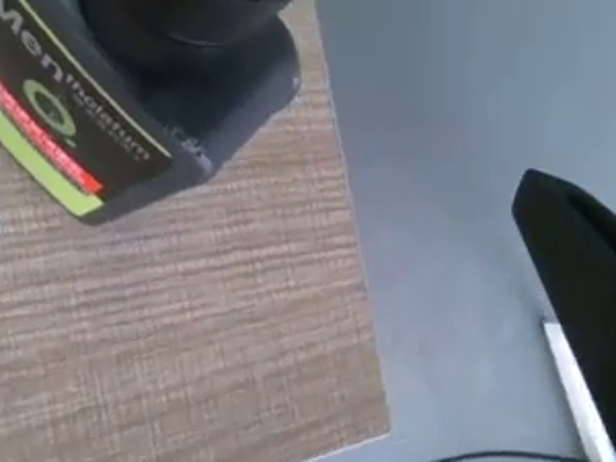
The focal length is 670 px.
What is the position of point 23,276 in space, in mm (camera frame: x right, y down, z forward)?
(-93, 15, 206)

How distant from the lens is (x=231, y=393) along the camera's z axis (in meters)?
0.24

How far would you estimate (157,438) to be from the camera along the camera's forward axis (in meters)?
0.23

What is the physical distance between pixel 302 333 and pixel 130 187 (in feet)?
0.39

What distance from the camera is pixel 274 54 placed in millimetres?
141

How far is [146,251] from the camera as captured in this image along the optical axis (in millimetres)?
231

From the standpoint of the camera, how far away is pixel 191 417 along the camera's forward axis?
0.23 metres

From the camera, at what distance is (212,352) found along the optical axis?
24.2 cm

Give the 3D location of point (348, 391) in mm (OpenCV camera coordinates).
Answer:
(15, 64, 272)

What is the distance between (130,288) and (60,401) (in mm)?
44

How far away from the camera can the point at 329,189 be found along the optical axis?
27.7 cm

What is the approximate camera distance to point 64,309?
0.698ft

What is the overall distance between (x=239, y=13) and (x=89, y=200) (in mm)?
102

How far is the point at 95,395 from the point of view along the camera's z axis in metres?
0.22

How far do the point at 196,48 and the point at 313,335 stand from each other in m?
0.16

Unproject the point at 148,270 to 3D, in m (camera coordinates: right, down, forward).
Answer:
(-0.056, 0.014, 0.231)

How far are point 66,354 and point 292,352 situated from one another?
0.09 metres

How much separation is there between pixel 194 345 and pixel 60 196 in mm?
73
